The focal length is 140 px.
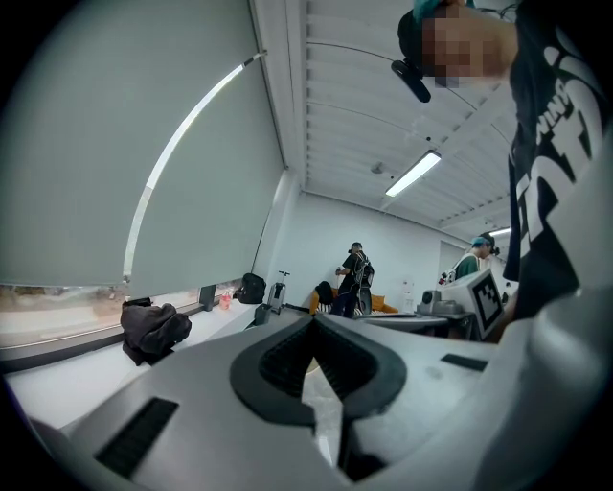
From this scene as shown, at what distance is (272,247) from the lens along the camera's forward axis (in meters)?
2.167

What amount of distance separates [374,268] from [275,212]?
2.437m

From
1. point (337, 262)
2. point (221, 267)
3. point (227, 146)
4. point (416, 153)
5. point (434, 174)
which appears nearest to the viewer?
point (227, 146)

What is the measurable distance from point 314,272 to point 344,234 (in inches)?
42.39

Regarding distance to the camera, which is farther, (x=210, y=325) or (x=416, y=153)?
(x=416, y=153)

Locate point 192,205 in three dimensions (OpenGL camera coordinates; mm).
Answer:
(-703, 237, -732)

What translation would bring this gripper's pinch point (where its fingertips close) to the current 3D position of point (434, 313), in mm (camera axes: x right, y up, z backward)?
(154, -35, -29)

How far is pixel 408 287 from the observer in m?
2.898

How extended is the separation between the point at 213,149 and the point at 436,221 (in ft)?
15.472

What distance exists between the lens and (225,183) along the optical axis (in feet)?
3.257

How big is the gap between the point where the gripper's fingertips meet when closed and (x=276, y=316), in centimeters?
265.7

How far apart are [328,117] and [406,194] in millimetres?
2189

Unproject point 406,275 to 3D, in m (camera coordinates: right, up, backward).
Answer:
(2.358, -0.751, -3.027)

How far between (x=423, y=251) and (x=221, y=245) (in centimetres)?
422.8

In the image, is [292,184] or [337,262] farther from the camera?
[337,262]

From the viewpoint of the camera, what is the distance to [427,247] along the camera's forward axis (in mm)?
3154

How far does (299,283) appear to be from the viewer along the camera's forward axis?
117.60 inches

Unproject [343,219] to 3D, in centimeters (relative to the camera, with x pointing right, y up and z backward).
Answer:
(81.2, 57.9, -322.8)

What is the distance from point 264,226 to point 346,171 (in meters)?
1.836

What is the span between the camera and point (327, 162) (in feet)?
8.019

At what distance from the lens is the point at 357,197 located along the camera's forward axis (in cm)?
323.9

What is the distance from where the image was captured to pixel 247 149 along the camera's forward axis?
1.122 m

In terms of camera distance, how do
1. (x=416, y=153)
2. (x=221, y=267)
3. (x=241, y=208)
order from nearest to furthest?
(x=221, y=267), (x=241, y=208), (x=416, y=153)

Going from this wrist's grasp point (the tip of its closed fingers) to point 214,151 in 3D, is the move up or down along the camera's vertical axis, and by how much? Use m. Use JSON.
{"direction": "up", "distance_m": 0.662}

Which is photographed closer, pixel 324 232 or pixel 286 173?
pixel 286 173

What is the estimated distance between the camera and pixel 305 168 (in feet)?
8.191

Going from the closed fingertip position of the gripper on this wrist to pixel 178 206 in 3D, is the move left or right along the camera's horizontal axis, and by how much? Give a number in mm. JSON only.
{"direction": "left", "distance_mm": 719}
